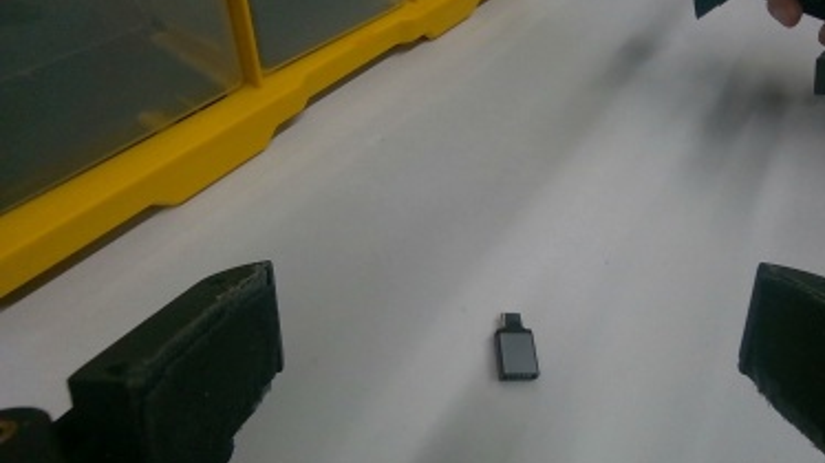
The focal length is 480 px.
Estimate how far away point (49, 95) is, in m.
0.15
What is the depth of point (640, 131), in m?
0.29
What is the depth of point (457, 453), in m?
0.16
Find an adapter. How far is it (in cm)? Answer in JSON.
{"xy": [517, 351], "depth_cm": 18.0}
